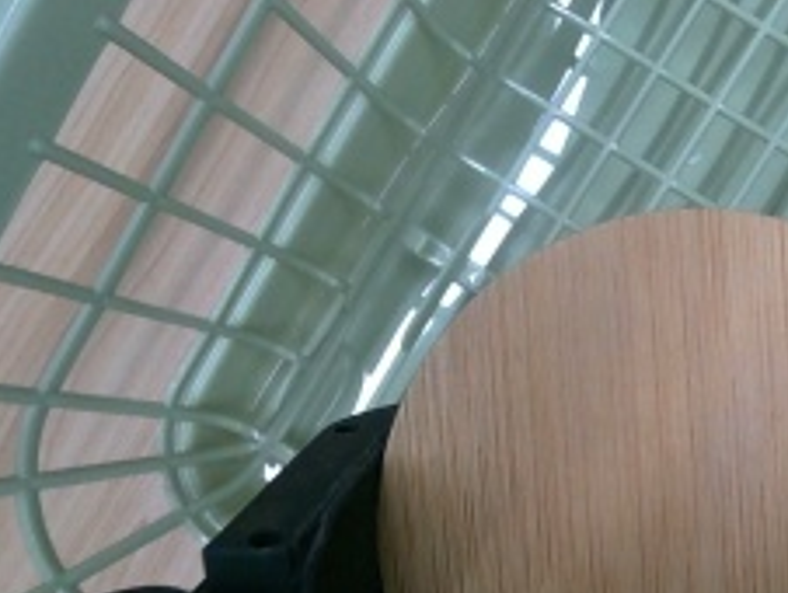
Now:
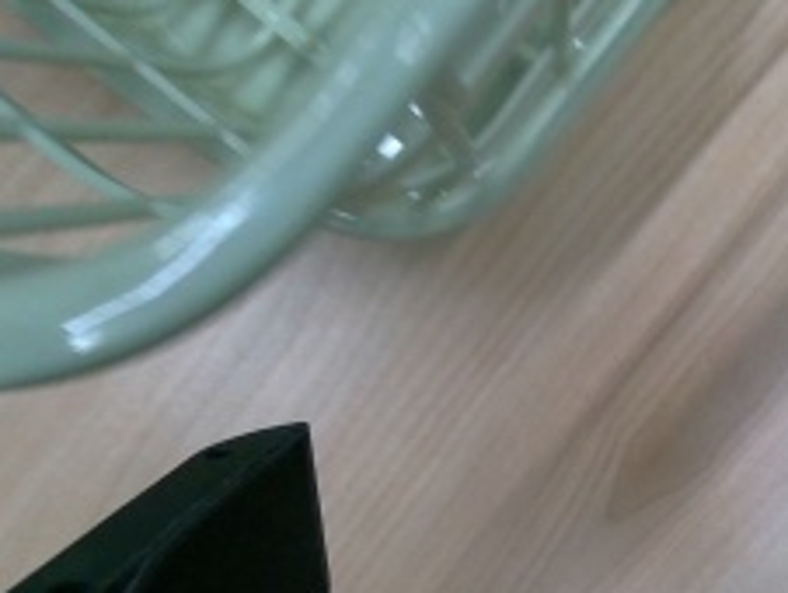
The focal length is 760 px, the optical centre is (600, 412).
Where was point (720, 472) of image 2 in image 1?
out of view
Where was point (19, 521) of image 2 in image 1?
out of view
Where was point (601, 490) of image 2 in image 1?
out of view
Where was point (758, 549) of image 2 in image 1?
out of view
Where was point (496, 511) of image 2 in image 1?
out of view
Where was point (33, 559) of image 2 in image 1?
out of view
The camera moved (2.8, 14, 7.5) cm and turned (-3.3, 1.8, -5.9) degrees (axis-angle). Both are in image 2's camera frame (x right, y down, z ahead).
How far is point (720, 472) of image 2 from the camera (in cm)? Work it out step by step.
Match in image 1: out of view, so can't triangulate
Depth ≈ 22.5 cm
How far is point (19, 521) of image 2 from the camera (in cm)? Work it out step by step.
Match in image 1: out of view, so can't triangulate
Depth ≈ 23.6 cm
